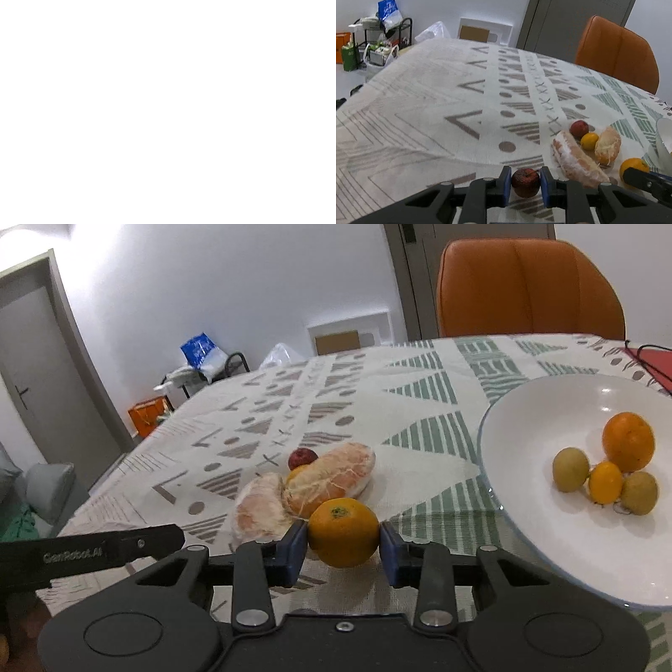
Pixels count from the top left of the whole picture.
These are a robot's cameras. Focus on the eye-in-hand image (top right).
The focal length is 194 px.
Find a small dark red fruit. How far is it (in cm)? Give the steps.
Pixel: (526, 183)
Endpoints: (526, 168), (526, 198)
Apparent size = 198 - 168 = 30 px
Actual size ≈ 2.2 cm
Distance = focal length · actual size / apparent size = 194 · 2.2 / 30 = 14.2 cm
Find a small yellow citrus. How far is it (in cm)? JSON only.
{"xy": [589, 140], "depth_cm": 23.1}
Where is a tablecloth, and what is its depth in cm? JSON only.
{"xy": [425, 97], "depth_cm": 22.7}
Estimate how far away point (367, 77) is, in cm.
117.7
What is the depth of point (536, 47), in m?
1.62
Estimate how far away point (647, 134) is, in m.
0.33
